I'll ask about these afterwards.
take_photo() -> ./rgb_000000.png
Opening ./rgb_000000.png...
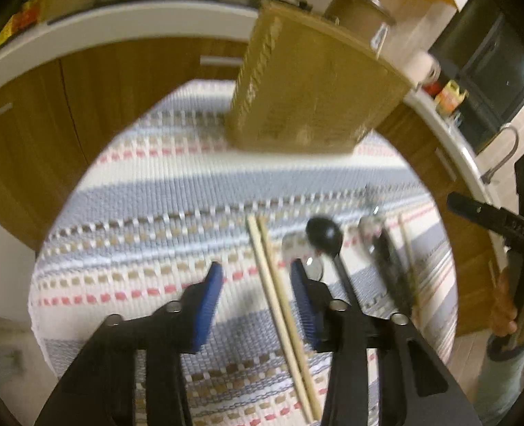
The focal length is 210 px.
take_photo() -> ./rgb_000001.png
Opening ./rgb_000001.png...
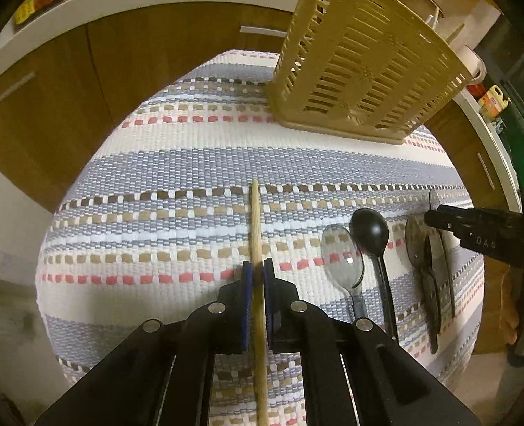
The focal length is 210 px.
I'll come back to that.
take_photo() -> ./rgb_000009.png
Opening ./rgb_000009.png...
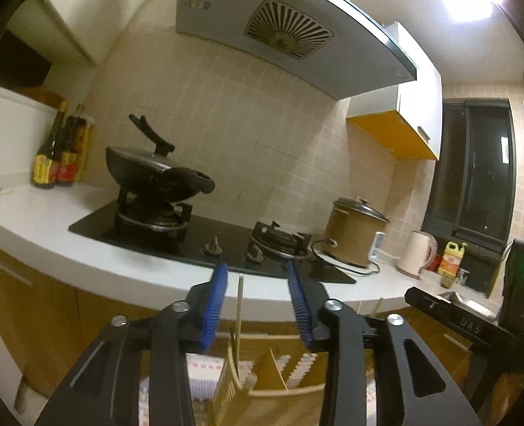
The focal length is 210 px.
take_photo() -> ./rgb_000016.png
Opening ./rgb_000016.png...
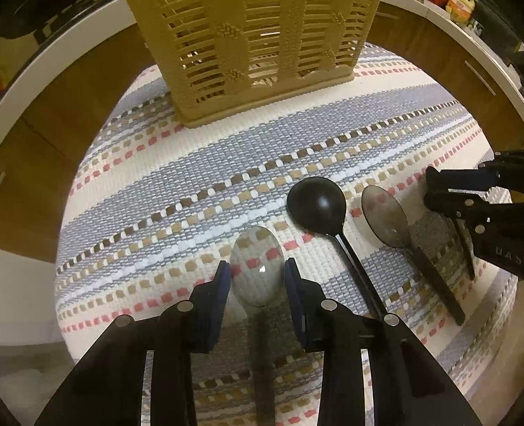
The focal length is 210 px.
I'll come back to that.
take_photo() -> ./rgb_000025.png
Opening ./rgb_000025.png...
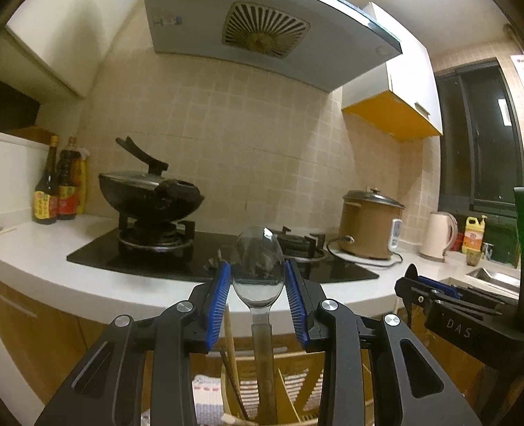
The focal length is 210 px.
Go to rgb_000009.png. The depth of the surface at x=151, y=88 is 0.670 meters.
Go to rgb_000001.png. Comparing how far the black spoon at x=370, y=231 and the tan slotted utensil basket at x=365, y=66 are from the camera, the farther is the black spoon.
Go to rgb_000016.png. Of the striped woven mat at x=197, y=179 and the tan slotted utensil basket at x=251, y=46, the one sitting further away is the striped woven mat.
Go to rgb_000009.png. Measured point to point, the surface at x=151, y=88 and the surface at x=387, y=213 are 1.499 meters apart.
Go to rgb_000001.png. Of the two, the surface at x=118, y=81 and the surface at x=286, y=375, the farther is the surface at x=118, y=81.
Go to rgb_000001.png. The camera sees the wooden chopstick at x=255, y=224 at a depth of 0.139 meters.
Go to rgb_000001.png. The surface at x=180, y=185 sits 0.139 meters from the camera.
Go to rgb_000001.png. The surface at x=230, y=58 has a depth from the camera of 0.203 meters.
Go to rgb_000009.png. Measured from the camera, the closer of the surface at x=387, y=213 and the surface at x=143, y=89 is the surface at x=143, y=89.
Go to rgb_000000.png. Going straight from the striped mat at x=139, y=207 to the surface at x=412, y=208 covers 0.379 meters.
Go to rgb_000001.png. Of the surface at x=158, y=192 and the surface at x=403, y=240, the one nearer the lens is the surface at x=158, y=192.
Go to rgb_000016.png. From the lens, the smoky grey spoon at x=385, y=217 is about 0.125 meters away.
